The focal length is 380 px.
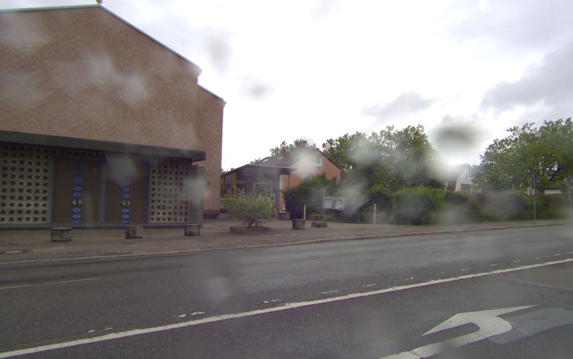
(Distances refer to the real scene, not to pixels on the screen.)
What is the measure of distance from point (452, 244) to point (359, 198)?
13.6 m

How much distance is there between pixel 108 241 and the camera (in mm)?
11750

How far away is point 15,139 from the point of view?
15467 millimetres

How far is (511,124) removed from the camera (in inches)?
2105

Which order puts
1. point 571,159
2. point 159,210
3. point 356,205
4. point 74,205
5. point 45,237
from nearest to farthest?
point 45,237, point 74,205, point 159,210, point 356,205, point 571,159

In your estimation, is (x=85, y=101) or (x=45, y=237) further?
(x=85, y=101)

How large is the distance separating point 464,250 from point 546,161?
53474 mm

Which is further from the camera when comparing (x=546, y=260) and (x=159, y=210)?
(x=159, y=210)

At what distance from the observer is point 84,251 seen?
1000 centimetres

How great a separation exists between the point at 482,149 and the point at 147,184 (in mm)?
53646

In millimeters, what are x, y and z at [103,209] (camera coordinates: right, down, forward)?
(-9100, 1439, 18419)

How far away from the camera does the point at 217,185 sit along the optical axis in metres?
28.3

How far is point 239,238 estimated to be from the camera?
1325 centimetres

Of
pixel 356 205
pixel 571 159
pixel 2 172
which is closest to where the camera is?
pixel 2 172

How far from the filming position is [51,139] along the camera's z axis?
1621cm

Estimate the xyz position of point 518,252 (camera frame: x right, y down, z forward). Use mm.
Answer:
(5849, 1781, 9598)

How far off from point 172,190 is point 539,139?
47.3 meters

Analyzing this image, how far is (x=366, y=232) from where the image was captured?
15602 mm

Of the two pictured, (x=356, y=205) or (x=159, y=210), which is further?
(x=356, y=205)

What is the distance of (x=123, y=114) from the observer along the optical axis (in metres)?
22.4

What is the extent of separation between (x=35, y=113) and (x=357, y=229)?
17683 mm

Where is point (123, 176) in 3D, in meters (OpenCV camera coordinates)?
(-8.31, -0.16, 18.95)

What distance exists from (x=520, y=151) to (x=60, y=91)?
179 ft
